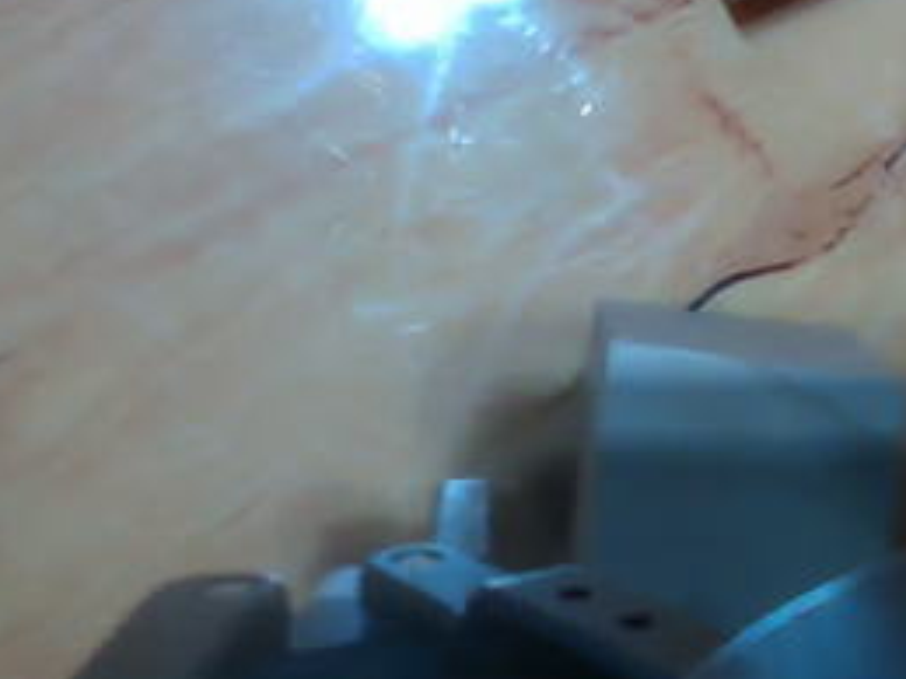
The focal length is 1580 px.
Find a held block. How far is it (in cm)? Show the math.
Position in the image: (736, 453)
Edge pixels: (586, 459), (900, 490)
Span in pixels = √((900 − 586)² + (490 − 459)²) = 316 px
True span ≈ 5.1 cm
Distance = focal length × true span / span in pixels = 1580 × 5.1 / 316 = 25.5 cm
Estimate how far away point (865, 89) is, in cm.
31.3
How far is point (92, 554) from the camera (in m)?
0.31
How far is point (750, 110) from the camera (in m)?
0.31
